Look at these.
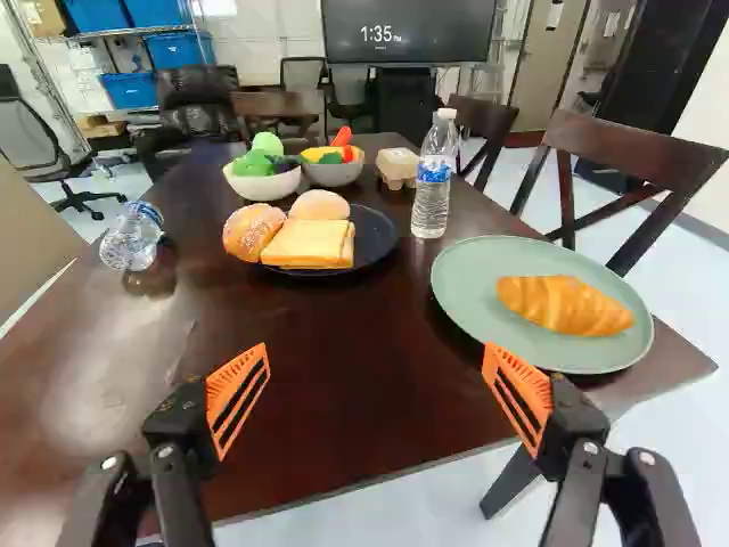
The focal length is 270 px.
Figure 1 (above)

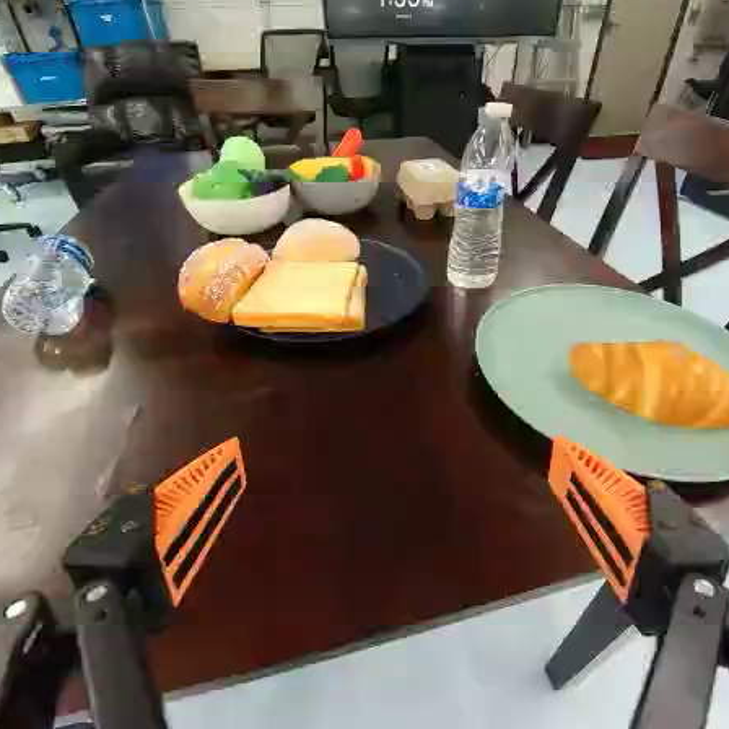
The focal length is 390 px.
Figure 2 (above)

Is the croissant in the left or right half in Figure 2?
Right.
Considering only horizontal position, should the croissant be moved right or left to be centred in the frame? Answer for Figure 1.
Left.
